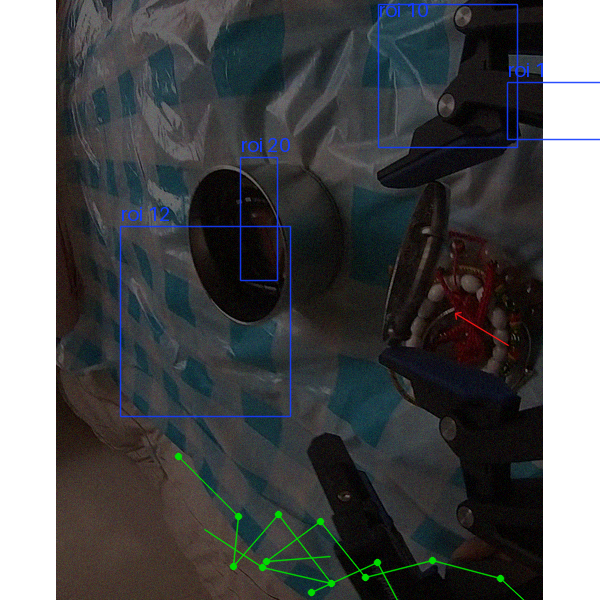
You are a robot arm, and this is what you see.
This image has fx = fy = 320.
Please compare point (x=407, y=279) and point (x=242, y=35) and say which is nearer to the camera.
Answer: That's point (x=407, y=279).
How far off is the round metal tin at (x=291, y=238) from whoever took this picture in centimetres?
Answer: That's 16 centimetres.
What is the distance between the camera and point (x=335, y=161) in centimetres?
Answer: It's about 17 centimetres away.
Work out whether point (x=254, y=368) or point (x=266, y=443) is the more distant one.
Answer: Point (x=266, y=443), by depth.
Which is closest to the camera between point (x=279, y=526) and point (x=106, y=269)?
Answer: Point (x=279, y=526) is closer.
